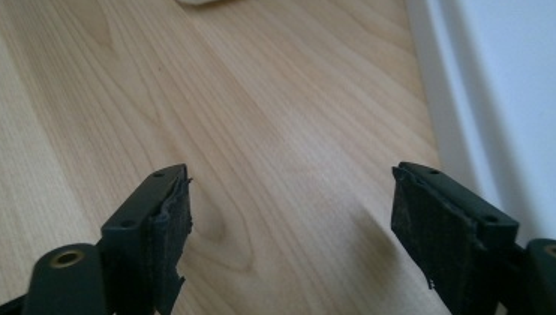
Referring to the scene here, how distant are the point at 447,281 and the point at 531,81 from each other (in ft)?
0.263

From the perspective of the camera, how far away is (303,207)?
0.113 meters

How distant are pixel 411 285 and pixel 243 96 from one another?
9.2 cm

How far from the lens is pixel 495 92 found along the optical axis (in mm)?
108

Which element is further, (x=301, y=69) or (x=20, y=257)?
(x=301, y=69)

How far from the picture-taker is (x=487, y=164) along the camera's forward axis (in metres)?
0.105

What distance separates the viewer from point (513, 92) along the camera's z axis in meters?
0.109

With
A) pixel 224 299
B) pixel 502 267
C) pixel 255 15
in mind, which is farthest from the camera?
pixel 255 15

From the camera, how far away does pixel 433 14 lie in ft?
0.466

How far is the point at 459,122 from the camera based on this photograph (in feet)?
0.383

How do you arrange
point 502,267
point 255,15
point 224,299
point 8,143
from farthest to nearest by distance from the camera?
1. point 255,15
2. point 8,143
3. point 224,299
4. point 502,267

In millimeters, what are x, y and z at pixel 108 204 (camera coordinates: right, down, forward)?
(-59, 16, 109)

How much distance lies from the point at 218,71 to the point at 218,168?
4.8 cm

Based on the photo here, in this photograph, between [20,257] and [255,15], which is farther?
[255,15]

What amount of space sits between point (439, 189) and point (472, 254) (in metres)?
0.017

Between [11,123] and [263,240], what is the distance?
10.9 cm

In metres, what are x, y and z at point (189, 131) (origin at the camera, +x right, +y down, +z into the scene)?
(-0.035, -0.010, 0.125)

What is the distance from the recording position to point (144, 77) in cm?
13.7

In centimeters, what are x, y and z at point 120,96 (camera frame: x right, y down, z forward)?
(-6.5, -2.5, 13.2)

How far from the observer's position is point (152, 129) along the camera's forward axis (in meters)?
0.125

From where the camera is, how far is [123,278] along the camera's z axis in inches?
2.46

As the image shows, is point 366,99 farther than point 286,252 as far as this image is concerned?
Yes

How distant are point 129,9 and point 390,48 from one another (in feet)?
0.418
